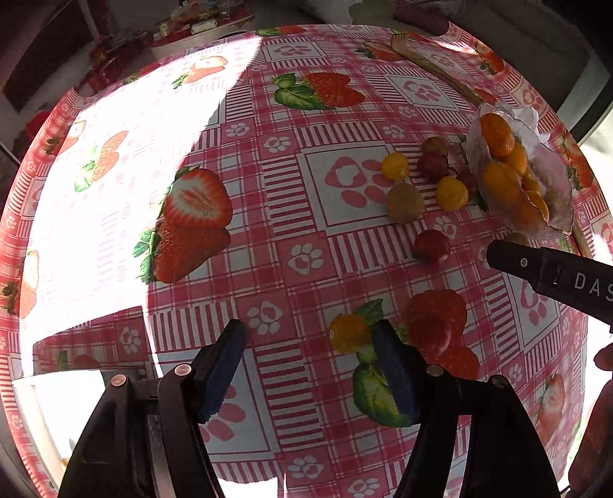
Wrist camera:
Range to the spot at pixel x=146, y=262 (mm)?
133 millimeters.
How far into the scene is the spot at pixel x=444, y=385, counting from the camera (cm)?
6.3 centimeters.
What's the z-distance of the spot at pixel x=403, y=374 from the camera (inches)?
2.9 inches.
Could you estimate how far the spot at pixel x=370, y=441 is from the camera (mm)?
102 millimeters.
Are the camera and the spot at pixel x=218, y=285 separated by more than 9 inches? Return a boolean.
False
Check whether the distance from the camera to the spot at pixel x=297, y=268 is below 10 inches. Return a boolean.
True
